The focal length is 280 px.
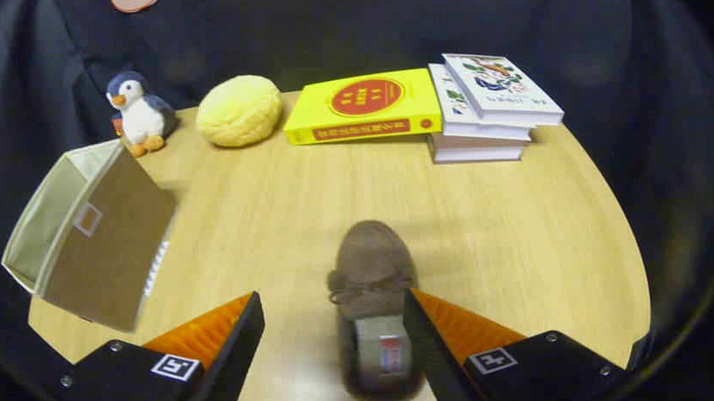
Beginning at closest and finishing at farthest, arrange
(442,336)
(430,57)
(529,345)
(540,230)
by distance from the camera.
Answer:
(529,345) → (442,336) → (540,230) → (430,57)

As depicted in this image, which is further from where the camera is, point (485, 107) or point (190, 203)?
point (190, 203)

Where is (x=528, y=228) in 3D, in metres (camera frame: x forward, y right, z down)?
(0.321, 0.225, 0.045)

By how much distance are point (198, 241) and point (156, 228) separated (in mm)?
76

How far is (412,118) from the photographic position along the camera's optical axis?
405 mm

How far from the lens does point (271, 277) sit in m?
0.32

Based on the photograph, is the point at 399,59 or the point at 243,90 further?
the point at 399,59

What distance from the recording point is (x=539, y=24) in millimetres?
417

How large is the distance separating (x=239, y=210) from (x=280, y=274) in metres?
0.14

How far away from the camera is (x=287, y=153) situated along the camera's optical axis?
465 millimetres

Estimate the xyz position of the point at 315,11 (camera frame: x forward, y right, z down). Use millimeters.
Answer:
(474, -79, -464)

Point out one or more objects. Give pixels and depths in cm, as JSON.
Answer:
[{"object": "brown suede shoe", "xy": [375, 291], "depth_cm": 23.2}, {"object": "wooden table", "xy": [504, 231], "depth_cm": 32.4}, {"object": "plush penguin", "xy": [140, 112], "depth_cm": 46.1}, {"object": "yellow round cushion", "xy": [238, 110], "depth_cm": 42.5}, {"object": "yellow book", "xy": [366, 106], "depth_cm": 44.2}, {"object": "beige fabric storage box", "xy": [94, 235], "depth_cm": 22.3}]

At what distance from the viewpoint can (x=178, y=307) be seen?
0.962ft

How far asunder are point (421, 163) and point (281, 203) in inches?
8.60

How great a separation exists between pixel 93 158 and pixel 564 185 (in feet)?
2.41

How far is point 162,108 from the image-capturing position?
1.624 ft

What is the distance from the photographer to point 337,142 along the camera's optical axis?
46.8 centimetres

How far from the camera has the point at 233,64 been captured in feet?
1.98
